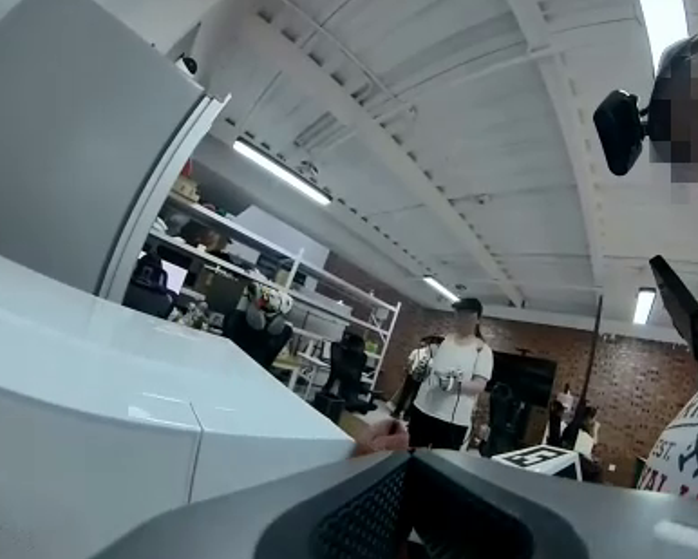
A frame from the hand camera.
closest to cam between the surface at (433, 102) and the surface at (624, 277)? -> The surface at (433, 102).
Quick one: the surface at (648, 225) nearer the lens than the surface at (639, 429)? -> Yes.
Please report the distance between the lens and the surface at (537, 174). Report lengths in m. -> 2.03 m.
